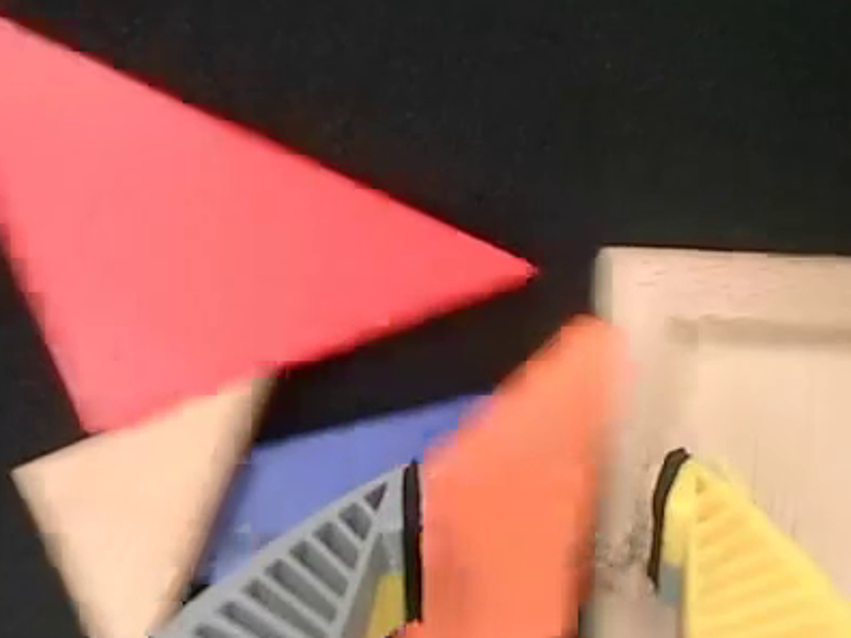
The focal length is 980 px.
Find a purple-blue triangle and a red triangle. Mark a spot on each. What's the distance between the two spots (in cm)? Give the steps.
Purple-blue triangle: at (293, 477), depth ≈ 14.6 cm
Red triangle: at (188, 258), depth ≈ 14.0 cm
Difference in the image plane ≈ 3.5 cm
Depth difference = 14.6 - 14.0 = 0.6 cm
Total distance = sqrt(difference in the image plane^2 + depth difference^2) = sqrt(3.5^2 + 0.6^2) = 3.6 cm
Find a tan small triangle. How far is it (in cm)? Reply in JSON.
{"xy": [121, 501], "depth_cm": 13.8}
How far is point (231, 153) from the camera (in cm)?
14.0
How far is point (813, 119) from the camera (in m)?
0.155
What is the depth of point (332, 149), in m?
0.148
